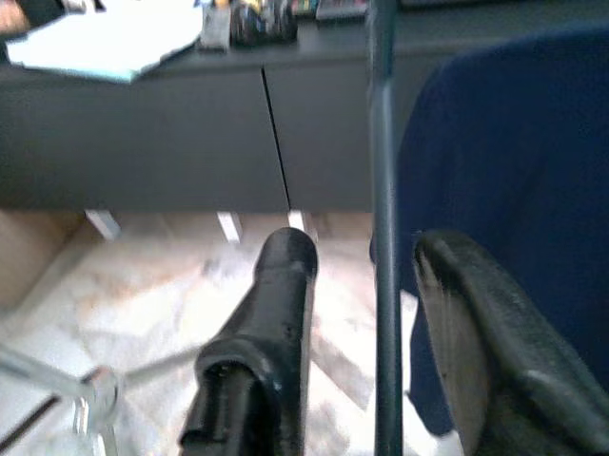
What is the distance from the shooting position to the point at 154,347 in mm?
924

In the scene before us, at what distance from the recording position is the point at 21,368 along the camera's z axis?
1.320 feet

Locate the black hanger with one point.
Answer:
(383, 237)

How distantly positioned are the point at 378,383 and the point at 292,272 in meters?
0.030

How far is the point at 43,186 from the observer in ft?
2.975

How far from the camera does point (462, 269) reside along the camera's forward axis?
7.6 cm

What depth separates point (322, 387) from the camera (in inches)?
31.81

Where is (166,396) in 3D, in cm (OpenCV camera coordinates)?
(-30.4, 37.7, 83.0)

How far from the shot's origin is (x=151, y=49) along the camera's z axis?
2.108 ft

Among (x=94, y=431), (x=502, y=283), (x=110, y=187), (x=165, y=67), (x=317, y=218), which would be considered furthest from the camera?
(x=317, y=218)

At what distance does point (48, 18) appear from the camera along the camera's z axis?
2.845 feet

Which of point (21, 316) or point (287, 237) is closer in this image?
point (287, 237)

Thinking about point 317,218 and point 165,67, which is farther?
point 317,218

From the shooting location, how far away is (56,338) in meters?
0.975

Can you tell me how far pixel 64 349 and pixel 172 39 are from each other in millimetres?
790

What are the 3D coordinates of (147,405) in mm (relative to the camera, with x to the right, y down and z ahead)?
(-342, 392, 822)

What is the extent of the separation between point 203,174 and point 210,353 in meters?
0.786

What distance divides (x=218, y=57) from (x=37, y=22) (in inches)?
21.55
